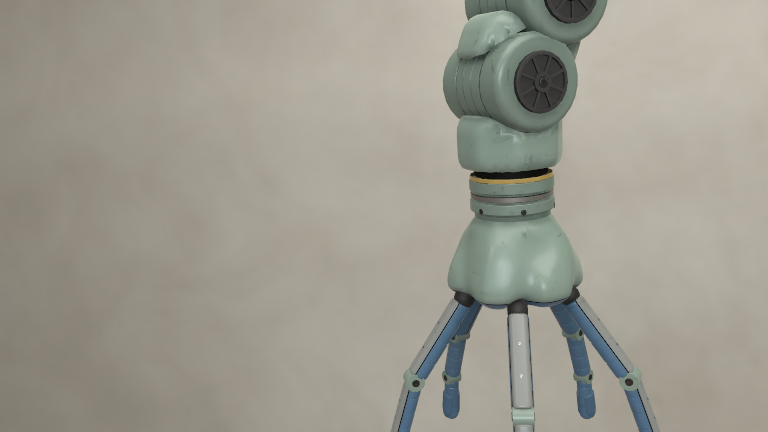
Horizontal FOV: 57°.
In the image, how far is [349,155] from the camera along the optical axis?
2005 mm

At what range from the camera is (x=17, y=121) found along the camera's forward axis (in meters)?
2.310

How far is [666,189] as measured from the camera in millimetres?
1781

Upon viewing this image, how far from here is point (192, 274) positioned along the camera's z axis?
2233 millimetres

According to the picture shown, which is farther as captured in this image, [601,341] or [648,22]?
[648,22]

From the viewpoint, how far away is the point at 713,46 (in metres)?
1.687

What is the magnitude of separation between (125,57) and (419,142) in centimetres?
94.4

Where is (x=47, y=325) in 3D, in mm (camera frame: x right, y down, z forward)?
(-1156, 376, 2443)

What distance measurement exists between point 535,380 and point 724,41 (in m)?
0.996

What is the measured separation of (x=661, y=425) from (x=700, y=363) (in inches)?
8.02

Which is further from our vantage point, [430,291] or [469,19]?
[430,291]

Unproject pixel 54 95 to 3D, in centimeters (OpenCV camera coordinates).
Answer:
(-104.2, -38.1, 224.9)

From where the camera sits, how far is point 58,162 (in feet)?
7.531

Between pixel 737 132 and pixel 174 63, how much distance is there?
5.061 ft

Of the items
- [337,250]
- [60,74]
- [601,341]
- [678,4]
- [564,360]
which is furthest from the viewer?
[60,74]

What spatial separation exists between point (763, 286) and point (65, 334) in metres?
2.146

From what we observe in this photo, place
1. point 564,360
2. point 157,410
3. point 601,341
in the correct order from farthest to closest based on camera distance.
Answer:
1. point 157,410
2. point 564,360
3. point 601,341

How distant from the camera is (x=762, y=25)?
165.0 centimetres

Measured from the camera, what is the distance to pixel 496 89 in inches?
17.65

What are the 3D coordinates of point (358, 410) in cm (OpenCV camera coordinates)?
(-7.7, 59.0, 215.9)

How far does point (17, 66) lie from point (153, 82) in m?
0.499

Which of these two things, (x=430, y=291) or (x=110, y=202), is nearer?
(x=430, y=291)

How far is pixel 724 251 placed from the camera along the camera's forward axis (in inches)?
69.70
